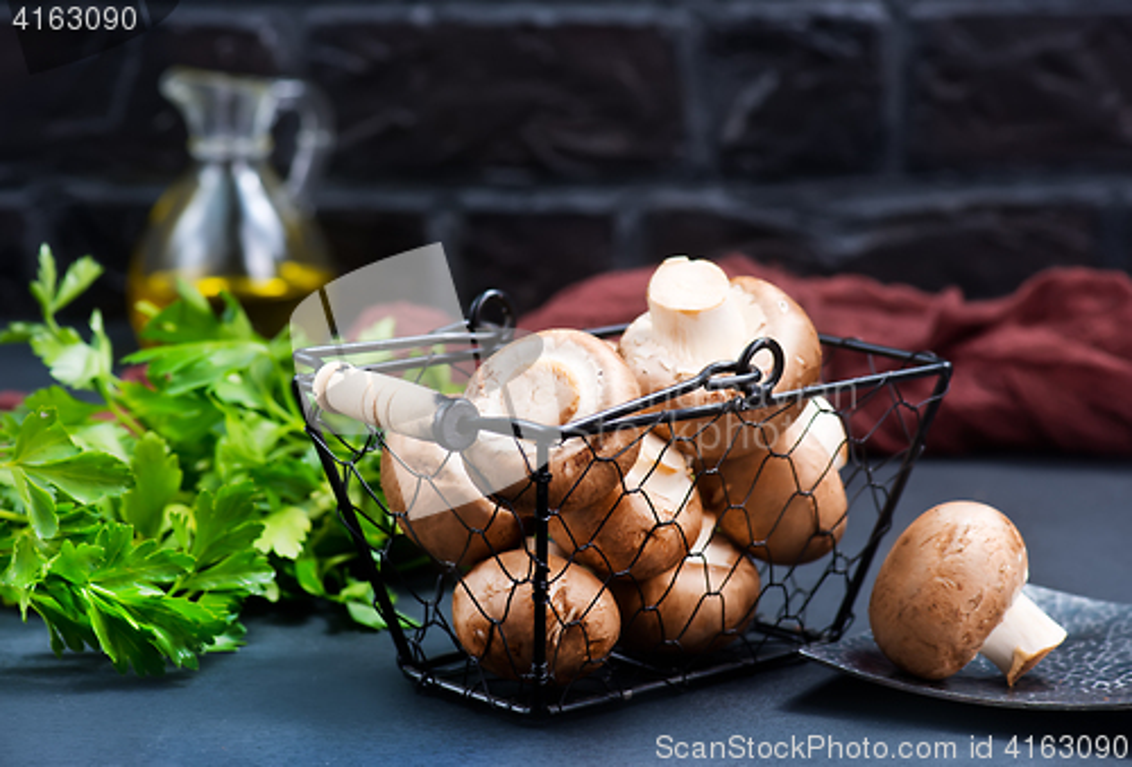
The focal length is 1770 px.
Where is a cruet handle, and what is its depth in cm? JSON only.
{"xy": [309, 132], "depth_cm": 96.7}
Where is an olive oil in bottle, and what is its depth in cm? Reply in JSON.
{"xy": [236, 202], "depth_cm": 88.9}
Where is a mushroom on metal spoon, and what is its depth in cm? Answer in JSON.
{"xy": [958, 596], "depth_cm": 50.7}
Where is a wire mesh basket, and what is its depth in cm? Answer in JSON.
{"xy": [594, 555], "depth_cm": 51.1}
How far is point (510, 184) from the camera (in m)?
1.064
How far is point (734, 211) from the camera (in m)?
1.057
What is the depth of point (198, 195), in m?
0.893
